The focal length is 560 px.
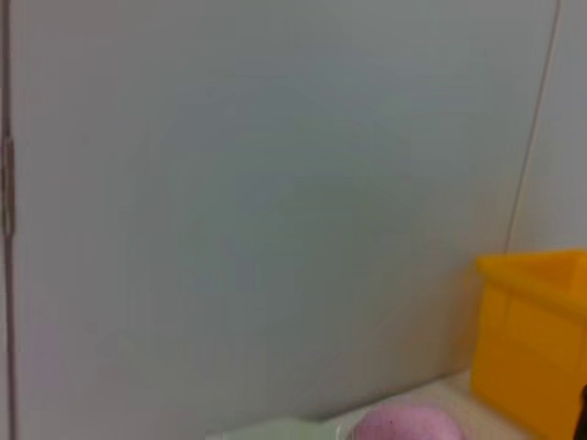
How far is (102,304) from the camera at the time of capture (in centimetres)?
29.5

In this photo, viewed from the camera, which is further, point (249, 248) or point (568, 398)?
point (568, 398)

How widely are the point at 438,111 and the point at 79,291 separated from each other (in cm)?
26.3

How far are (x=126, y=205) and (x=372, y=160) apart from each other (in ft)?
0.541

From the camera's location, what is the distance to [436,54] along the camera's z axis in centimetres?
37.6

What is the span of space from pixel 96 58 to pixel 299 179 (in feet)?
0.441

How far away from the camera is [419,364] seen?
1.529 feet

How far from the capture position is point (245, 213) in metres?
0.327

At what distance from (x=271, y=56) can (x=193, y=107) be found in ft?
0.176

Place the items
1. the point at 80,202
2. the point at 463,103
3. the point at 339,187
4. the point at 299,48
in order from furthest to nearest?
1. the point at 463,103
2. the point at 339,187
3. the point at 299,48
4. the point at 80,202

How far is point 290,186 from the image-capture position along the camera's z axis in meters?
0.338

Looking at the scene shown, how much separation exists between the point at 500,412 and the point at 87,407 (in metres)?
0.315

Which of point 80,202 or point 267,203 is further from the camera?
point 267,203

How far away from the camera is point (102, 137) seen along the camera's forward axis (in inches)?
10.65

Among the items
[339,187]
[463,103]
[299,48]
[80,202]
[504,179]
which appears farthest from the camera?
[504,179]

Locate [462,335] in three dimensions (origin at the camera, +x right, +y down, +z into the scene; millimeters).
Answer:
(153, 100, 492)

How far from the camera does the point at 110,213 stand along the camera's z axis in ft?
0.930

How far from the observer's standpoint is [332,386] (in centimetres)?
41.1

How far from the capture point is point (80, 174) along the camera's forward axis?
0.887 ft

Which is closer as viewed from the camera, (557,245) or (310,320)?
(310,320)

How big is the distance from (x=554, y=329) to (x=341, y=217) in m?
0.172

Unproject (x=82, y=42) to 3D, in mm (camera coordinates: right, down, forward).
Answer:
(-92, -81, 254)

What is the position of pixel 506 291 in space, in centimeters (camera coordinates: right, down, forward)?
(16.6, 5.3, 42.5)
